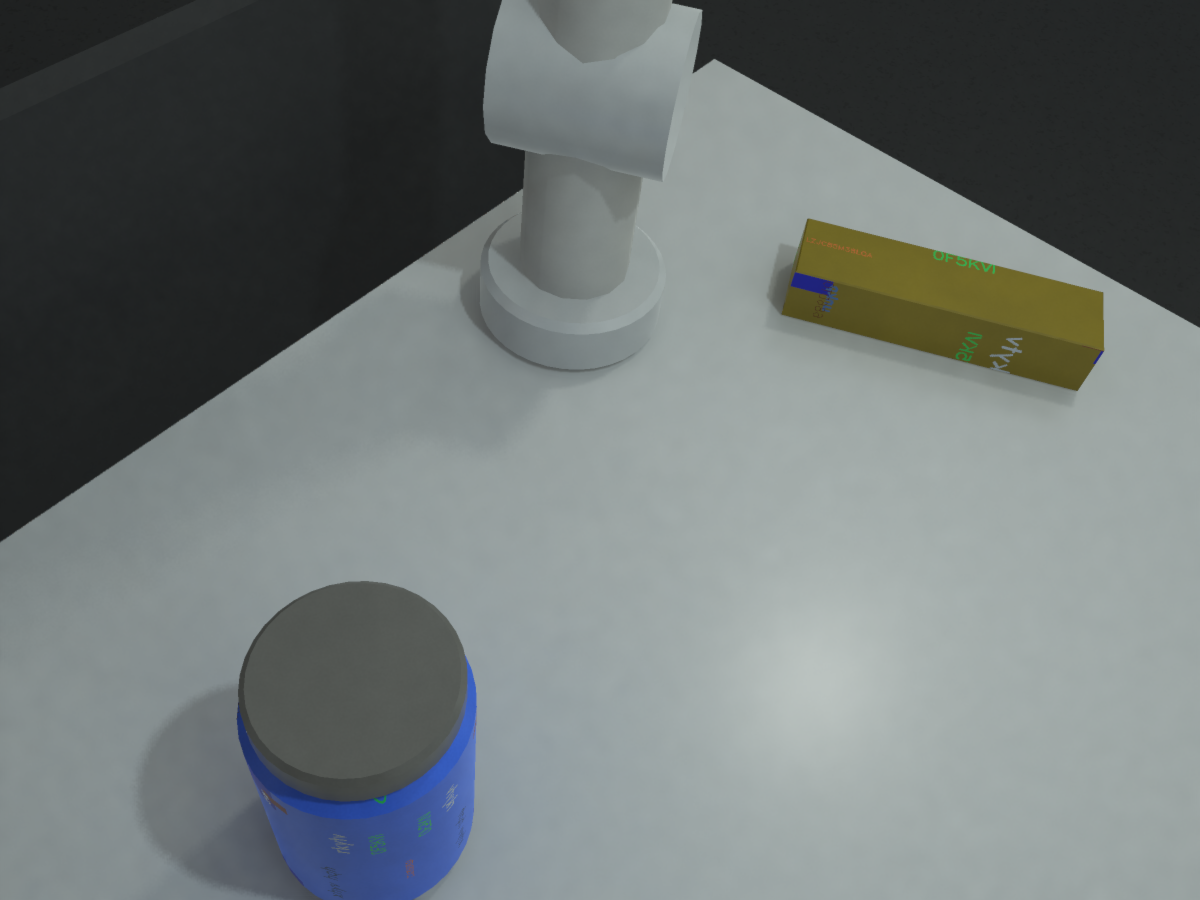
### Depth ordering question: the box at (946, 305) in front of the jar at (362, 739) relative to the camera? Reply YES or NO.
NO

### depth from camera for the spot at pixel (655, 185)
approximately 701 millimetres

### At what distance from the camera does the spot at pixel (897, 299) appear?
approximately 612 millimetres

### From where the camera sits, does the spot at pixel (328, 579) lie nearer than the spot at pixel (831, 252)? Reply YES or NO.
YES

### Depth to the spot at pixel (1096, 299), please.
approximately 625 millimetres

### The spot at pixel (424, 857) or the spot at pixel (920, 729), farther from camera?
the spot at pixel (920, 729)

